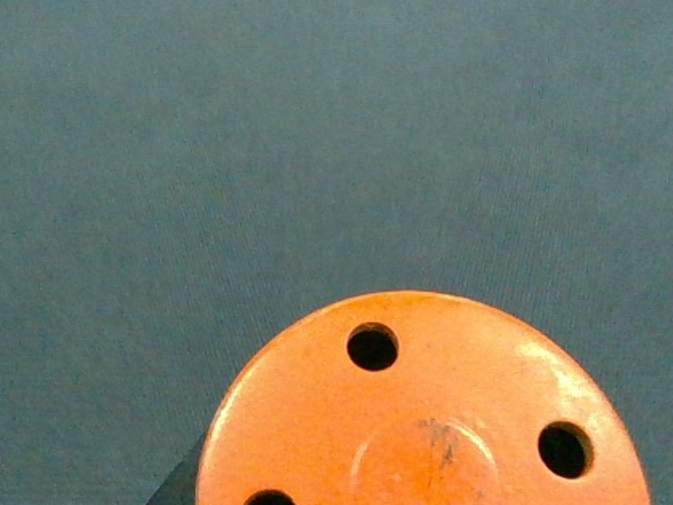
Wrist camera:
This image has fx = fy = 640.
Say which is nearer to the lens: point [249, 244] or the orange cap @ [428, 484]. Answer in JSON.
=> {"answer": "orange cap @ [428, 484]"}
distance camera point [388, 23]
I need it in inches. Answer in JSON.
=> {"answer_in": 15.9}
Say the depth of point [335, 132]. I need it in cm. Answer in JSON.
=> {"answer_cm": 32.5}
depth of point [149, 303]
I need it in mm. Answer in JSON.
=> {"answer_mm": 246}
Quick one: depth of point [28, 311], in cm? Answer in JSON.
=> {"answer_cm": 24.2}
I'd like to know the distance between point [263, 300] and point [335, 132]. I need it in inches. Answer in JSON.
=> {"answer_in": 4.4}
